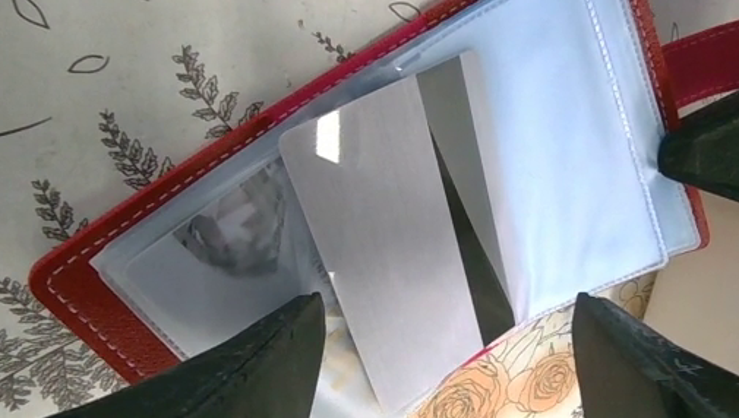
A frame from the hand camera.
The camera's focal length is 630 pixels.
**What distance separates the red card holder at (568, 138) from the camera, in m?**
0.165 meters

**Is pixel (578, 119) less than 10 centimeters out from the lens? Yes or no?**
no

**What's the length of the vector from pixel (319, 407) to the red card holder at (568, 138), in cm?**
9.7 centimeters

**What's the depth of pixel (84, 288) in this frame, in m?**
0.137 meters

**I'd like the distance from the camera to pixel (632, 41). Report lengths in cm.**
15.9 centimeters

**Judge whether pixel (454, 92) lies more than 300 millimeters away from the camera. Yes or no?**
no

